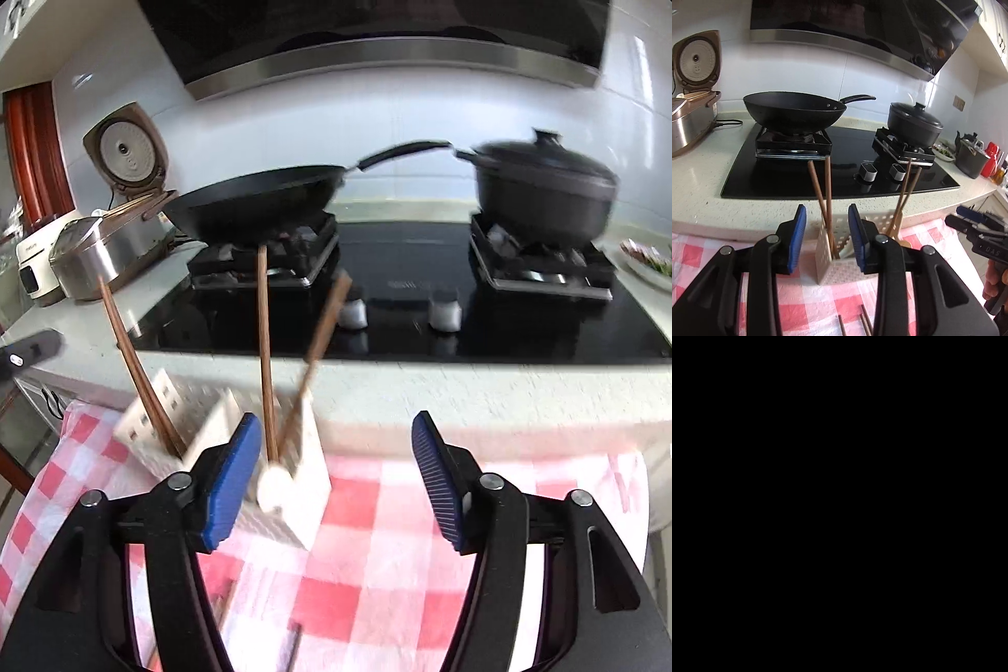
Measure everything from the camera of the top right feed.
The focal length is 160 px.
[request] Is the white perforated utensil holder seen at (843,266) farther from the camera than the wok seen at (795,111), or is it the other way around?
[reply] The wok
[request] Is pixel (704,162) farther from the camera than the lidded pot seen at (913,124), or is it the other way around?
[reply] The lidded pot seen at (913,124)
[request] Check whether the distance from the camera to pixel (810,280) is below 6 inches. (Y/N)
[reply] N
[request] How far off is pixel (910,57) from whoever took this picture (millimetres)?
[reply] 566 millimetres
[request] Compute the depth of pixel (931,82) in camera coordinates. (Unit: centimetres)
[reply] 80.6 centimetres
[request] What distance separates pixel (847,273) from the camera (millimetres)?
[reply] 218 millimetres
